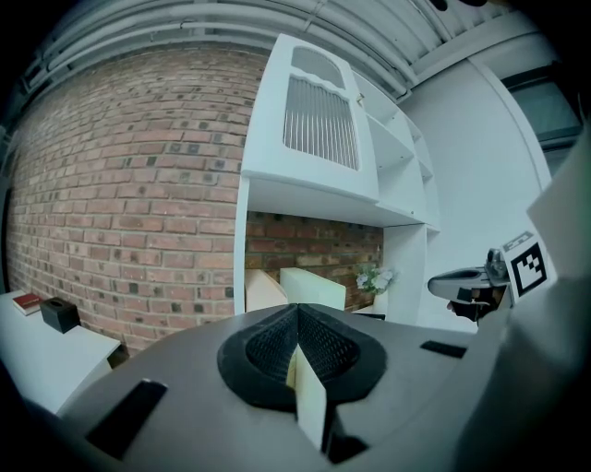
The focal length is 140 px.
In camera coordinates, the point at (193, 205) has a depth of 41.1 centimetres.
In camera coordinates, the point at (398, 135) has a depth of 54.5 centimetres.
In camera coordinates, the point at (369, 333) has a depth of 6.1 centimetres.
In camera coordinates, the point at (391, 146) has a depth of 46.7 centimetres.
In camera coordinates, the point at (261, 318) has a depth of 8.2 centimetres.
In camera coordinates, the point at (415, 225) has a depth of 51.8 centimetres.
